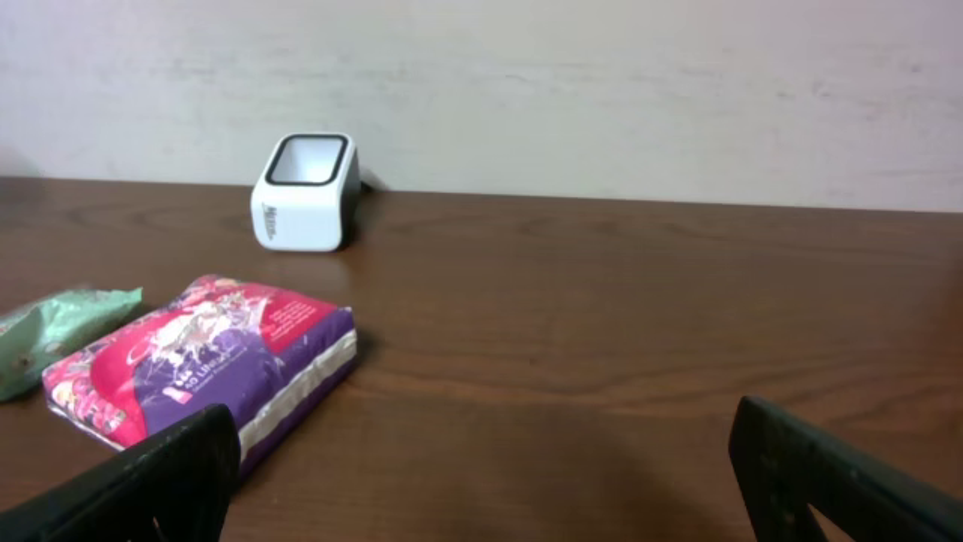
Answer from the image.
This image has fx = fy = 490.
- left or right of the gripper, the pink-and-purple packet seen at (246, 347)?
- Easy: left.
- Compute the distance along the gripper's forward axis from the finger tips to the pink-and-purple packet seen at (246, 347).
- About 15.8 cm along the axis.
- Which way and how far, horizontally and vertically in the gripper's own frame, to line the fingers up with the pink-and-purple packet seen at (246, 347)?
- It's 13.1 cm left and 8.2 cm down in the gripper's frame.
